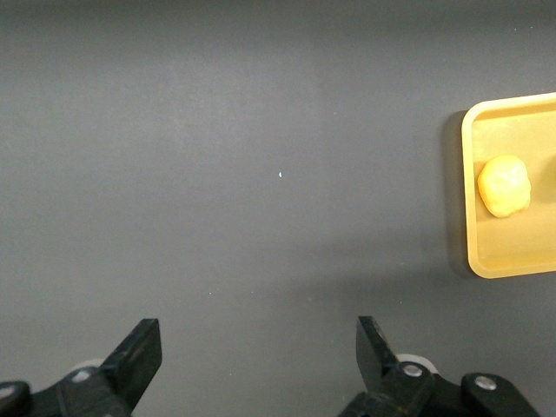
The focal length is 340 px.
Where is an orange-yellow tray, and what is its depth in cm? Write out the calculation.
Location: (514, 245)
Edges: (509, 98), (509, 275)
Span in the image = 275 - 98 = 177 px
Real span: about 26.5 cm
Distance = focal length * real span / span in the image = 340 * 26.5 / 177 = 50.9 cm
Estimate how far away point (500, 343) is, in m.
0.555
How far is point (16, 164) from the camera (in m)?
0.514
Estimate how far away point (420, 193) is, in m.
0.521
